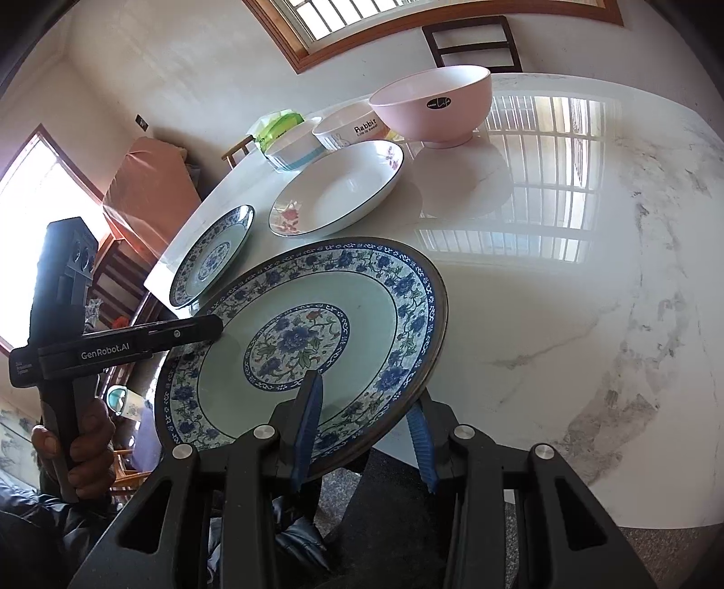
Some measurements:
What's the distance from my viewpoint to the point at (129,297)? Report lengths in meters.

2.061 m

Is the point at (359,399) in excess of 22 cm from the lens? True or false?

False

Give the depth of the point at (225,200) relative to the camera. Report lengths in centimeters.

54.9 cm

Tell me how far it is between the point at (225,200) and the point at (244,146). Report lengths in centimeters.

114.3 cm

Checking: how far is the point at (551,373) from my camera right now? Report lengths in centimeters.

12.0 cm

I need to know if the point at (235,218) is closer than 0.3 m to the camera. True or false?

False

